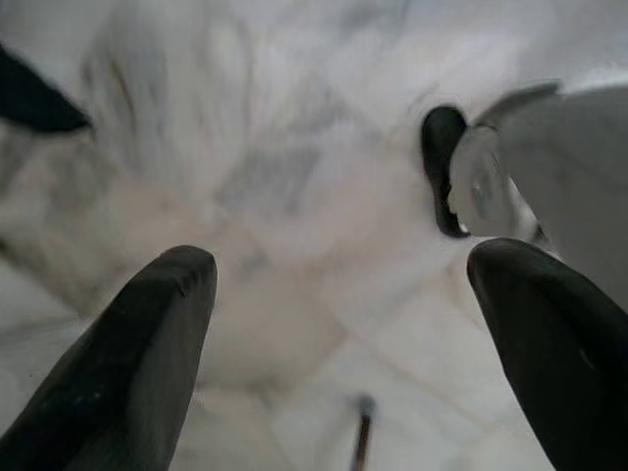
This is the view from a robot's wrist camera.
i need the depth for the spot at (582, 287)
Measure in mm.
71 mm

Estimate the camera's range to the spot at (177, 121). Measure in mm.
629 mm

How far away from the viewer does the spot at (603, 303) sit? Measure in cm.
6.7 cm

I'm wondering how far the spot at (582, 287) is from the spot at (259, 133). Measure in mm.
584 mm

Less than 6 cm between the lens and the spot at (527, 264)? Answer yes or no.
no

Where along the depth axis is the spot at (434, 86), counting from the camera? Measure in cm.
56.5 cm

